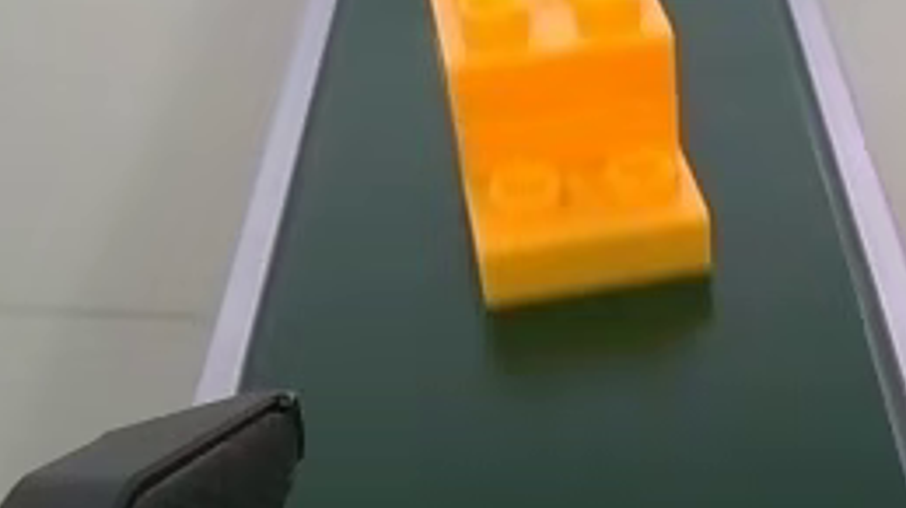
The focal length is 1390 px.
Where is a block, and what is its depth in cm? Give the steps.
Location: (561, 110)
Opposite edges: (455, 130), (675, 91)
Size in pixels = √((675 − 455)² + (130 − 91)²) = 223 px
Actual size ≈ 3.1 cm
Depth = focal length × actual size ÷ size in pixels = 1390 × 3.1 ÷ 223 = 19.3 cm
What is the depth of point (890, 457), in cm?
16.4
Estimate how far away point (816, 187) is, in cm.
20.9
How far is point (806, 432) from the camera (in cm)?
16.7
